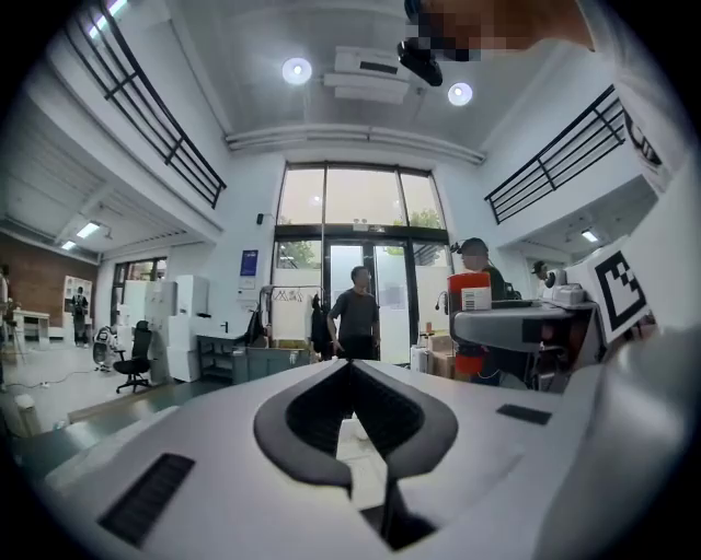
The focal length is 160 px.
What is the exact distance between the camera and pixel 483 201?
3123mm

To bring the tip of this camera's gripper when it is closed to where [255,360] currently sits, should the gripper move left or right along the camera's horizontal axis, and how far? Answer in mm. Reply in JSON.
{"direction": "left", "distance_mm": 1239}

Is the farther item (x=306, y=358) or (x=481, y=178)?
(x=481, y=178)

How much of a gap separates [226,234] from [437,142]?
4.84 meters

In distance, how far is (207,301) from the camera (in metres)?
2.41

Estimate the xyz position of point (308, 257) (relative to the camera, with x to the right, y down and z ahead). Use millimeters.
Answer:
(-735, -389, 3018)

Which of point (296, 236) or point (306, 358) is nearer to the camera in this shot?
point (306, 358)

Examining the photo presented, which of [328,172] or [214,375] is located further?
[328,172]

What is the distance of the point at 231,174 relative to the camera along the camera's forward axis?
287.0 centimetres

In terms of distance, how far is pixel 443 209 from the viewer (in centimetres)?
328.5

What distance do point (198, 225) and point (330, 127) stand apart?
3095 millimetres

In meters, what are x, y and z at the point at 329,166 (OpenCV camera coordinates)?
(-0.433, -2.591, 3.400)

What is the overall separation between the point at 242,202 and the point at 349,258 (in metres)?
2.40

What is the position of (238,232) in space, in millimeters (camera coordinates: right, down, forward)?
(-2007, -845, 2660)

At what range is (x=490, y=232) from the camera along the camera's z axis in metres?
2.98

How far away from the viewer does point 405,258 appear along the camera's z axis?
3095mm

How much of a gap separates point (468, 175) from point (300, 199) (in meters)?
4.14

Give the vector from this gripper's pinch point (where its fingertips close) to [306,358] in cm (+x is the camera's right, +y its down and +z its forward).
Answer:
(-55.5, 99.7, 190.7)

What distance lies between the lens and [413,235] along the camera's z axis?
10.283 ft

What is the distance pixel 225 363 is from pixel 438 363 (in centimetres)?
341.0

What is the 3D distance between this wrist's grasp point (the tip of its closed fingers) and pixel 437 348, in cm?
281.0

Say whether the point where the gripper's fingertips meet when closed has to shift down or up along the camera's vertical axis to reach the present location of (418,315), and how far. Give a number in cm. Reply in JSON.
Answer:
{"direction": "down", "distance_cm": 63.8}

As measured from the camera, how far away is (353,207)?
10.632 ft

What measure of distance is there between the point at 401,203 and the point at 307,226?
2.06 m

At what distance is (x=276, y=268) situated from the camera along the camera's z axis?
293.7 centimetres
